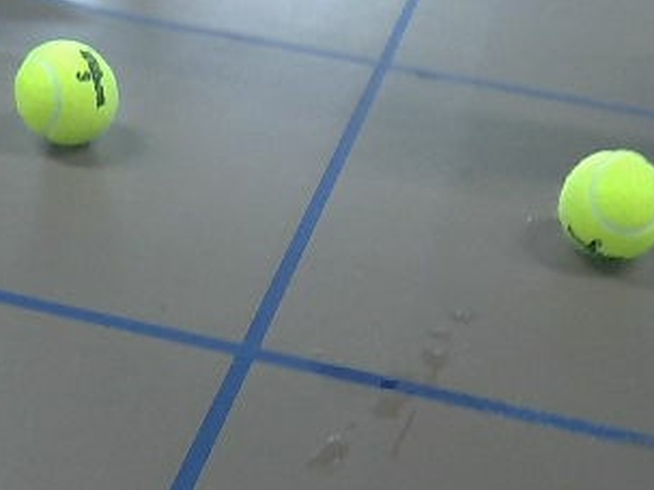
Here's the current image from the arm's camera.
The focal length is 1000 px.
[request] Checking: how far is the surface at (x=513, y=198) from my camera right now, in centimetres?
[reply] 70.7
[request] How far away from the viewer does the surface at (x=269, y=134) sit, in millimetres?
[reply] 754
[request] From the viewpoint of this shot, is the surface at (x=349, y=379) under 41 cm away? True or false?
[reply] false
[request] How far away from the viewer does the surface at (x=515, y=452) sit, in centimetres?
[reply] 49.8
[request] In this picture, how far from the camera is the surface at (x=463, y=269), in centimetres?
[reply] 63.1
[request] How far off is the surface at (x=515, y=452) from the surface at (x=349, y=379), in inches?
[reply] 3.8
